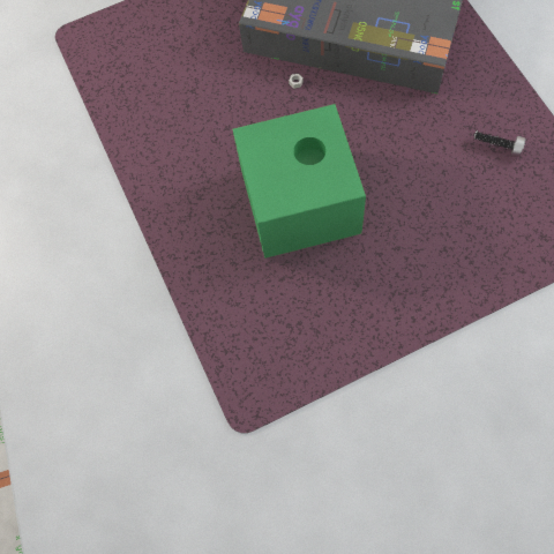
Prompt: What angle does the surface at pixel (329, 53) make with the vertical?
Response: 0 deg

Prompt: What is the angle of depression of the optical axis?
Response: 68 deg

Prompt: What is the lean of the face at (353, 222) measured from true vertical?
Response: 0 deg

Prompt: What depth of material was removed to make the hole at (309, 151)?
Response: 1.4 cm

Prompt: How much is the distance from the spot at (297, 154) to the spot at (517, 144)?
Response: 16.6 cm

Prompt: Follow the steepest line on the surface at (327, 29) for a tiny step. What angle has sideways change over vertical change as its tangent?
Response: 90 deg

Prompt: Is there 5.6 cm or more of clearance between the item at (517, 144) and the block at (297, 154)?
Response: yep

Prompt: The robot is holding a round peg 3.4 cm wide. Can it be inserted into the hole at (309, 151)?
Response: nope

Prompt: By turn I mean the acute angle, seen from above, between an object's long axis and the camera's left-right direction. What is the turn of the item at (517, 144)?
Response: 20 deg

